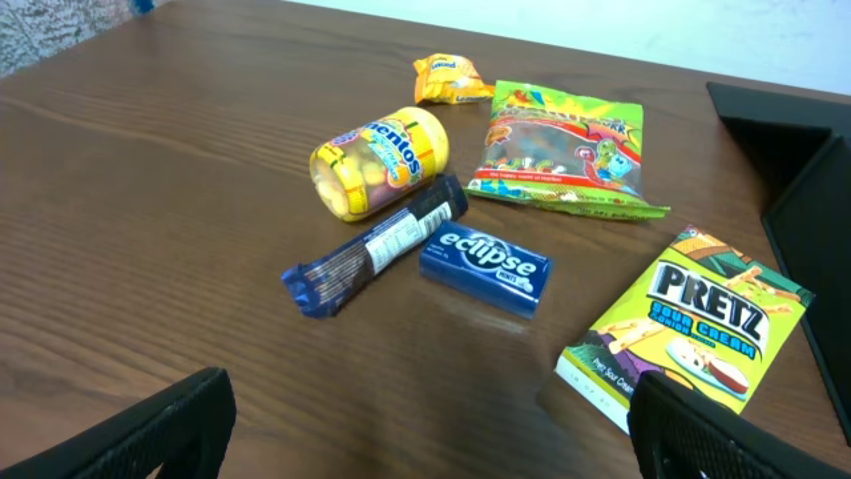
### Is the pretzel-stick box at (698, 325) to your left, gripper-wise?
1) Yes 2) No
2

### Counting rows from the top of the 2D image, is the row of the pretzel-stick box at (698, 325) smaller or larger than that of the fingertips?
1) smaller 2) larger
1

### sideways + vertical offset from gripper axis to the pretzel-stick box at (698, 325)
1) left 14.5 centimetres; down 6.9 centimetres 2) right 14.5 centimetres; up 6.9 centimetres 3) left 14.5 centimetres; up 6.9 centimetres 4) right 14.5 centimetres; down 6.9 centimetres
4

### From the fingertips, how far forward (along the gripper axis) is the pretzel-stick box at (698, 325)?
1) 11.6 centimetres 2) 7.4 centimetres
1

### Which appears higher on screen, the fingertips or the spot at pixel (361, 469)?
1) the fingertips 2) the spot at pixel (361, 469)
1

